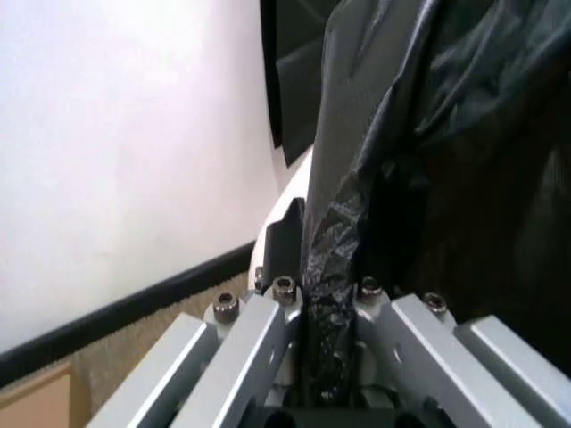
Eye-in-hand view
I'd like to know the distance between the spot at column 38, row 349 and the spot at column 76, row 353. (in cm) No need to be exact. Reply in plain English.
Measured point to point, the spot at column 38, row 349 and the spot at column 76, row 353 are 5 cm apart.
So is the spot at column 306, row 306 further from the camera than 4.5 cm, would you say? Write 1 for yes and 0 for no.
1
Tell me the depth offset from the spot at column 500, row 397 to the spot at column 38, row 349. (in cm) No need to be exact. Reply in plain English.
From the camera, the spot at column 38, row 349 is more distant than the spot at column 500, row 397 by 38 cm.
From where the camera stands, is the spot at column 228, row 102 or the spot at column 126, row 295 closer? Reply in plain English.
Checking the spot at column 228, row 102 against the spot at column 126, row 295, the one with less depth is the spot at column 228, row 102.
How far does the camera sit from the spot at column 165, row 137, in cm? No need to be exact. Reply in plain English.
From where the picture was taken, the spot at column 165, row 137 is about 37 cm away.
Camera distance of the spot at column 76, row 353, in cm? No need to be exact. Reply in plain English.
The spot at column 76, row 353 is at a depth of 47 cm.
